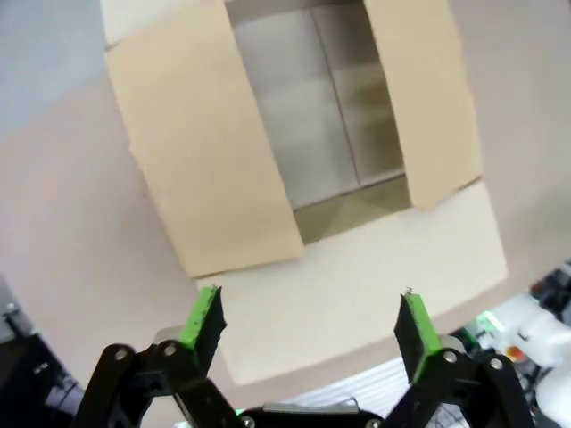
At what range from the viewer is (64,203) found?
0.38 meters

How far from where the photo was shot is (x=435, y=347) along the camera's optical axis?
9.6 centimetres

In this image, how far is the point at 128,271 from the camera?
0.42 m

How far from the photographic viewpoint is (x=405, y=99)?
0.867 ft

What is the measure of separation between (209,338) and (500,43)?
0.57 metres

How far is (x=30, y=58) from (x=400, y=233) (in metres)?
0.54

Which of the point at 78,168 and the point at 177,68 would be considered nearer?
the point at 177,68

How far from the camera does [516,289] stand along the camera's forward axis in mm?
553

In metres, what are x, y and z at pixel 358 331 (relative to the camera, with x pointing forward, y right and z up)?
(0.327, 0.078, -0.121)

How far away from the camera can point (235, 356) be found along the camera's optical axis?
318 mm

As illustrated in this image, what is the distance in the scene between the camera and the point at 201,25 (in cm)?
22.9

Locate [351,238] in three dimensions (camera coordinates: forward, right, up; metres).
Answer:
(0.333, 0.069, -0.021)

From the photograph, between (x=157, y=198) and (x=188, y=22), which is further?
(x=157, y=198)

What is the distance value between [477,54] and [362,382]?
76.5 cm

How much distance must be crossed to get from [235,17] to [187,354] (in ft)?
1.23

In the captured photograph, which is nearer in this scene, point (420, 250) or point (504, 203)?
point (420, 250)

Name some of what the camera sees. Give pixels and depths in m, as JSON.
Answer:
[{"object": "box", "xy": [223, 170], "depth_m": 0.275}]

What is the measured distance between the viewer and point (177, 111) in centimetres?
25.7
